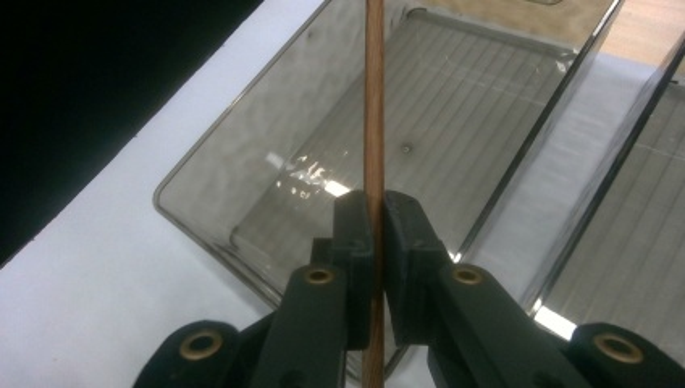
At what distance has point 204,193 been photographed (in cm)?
22.1

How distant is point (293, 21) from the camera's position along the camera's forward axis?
347 millimetres

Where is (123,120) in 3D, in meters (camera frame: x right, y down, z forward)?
(-0.227, -0.076, 0.363)

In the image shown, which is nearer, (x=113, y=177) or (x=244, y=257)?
(x=244, y=257)

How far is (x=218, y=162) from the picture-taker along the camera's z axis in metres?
0.220

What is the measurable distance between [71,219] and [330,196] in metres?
0.236

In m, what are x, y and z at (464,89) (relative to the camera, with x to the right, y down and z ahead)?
(0.091, -0.077, 0.260)

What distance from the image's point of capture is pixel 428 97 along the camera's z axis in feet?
0.870

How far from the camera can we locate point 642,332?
174 mm

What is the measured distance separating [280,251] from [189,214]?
6.4 centimetres

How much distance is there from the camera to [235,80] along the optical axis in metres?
0.331

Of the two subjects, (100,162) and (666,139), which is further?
(100,162)

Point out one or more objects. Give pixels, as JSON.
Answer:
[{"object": "chopstick", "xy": [372, 113]}]

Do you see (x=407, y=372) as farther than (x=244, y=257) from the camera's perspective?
No

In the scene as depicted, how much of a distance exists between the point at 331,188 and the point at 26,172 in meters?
0.300

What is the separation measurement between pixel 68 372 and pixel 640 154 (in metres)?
0.401

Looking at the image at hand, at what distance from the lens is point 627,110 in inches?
8.77

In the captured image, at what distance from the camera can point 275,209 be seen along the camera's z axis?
258 mm
